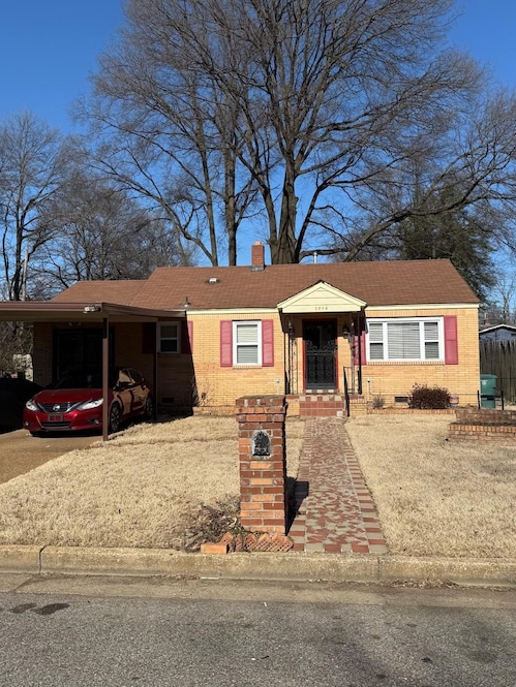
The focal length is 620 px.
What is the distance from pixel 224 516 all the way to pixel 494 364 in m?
21.4

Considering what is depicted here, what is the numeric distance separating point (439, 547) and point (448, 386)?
511 inches

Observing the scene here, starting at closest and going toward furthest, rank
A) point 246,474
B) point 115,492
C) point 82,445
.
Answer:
point 246,474, point 115,492, point 82,445

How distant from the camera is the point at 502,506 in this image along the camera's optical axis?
6.47m

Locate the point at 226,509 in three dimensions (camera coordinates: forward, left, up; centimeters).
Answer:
(638, 32, -170)

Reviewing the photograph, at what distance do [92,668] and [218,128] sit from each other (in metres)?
27.6

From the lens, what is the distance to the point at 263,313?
18425 millimetres

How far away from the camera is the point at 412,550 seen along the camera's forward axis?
523cm

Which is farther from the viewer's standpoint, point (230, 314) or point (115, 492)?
point (230, 314)

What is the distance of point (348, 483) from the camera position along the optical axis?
7754 millimetres

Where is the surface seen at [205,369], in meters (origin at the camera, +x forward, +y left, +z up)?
(18.65, 1.59, -0.77)

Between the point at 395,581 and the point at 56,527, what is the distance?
3.22m

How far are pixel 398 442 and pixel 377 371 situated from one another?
7107mm

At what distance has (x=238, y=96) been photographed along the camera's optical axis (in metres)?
27.1

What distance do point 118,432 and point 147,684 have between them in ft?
34.5

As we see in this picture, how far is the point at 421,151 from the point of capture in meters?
26.7

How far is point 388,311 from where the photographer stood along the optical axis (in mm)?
17973

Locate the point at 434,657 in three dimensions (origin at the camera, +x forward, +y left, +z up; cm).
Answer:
(369, -104, -184)

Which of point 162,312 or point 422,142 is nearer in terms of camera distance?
point 162,312

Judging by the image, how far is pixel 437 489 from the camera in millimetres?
7261

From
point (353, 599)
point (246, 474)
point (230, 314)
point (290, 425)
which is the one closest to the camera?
point (353, 599)

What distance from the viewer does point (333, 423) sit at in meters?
14.6
